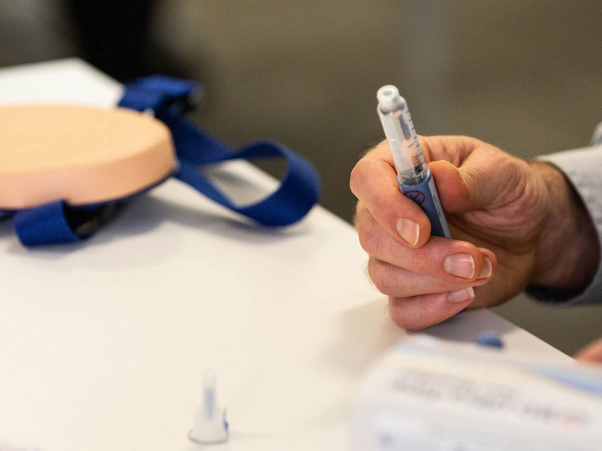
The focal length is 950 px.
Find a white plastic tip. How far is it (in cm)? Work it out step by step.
Pixel: (208, 415)
Opposite edges: (208, 443), (210, 370)
Size in pixels = √((210 − 208)² + (443 − 370)²) = 73 px
Real size ≈ 3.8 cm
Depth = focal length × real size / size in pixels = 950 × 3.8 / 73 = 49.5 cm
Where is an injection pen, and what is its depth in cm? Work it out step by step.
Pixel: (410, 158)
Opposite edges: (382, 87), (440, 235)
Size in pixels = √((440 − 382)² + (235 − 87)²) = 159 px
Real size ≈ 8.5 cm
Depth = focal length × real size / size in pixels = 950 × 8.5 / 159 = 50.8 cm
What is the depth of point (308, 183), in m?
0.731
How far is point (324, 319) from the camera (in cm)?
59.4
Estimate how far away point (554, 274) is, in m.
0.712
